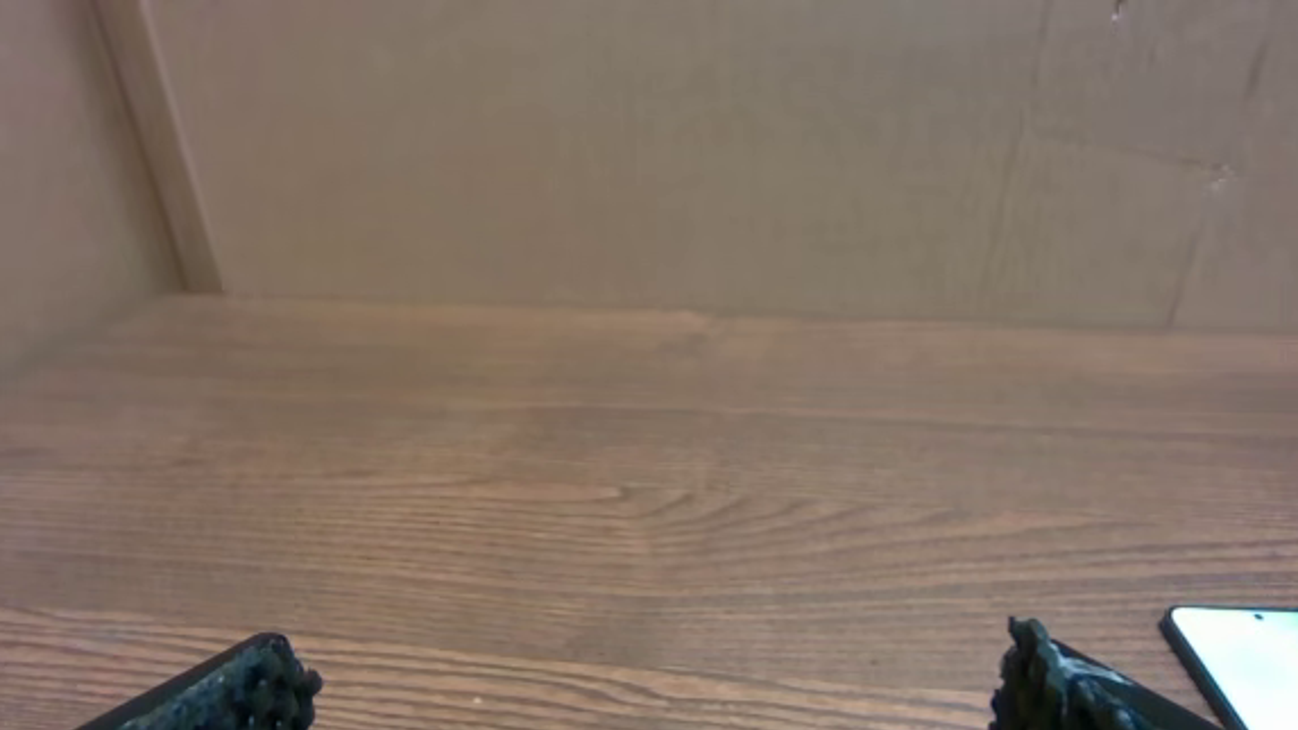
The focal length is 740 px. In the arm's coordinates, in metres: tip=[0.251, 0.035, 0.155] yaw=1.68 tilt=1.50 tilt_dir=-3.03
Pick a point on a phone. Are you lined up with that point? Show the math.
Phone: pixel (1283, 665)
Spot straight below the gripper: below the picture
Error right in the picture ≈ 0.248 m
Error up in the picture ≈ 0.135 m
Picture right, in the arm's axes = (cos(yaw), sin(yaw)) = (cos(1.68), sin(1.68)) = (-0.109, 0.994)
Picture up, in the arm's axes = (-sin(yaw), cos(yaw)) = (-0.994, -0.109)
Move = error right · picture right + error up · picture up = 0.248 · (-0.109, 0.994) + 0.135 · (-0.994, -0.109) = (-0.161, 0.232) m
Goal = tip + move = (0.251, 0.035) + (-0.161, 0.232) = (0.090, 0.267) m
Distance to move = √((-0.161)² + 0.232²) = 0.282 m
Lined up (within 0.02 m)? 0.282 ≥ 0.02, so no
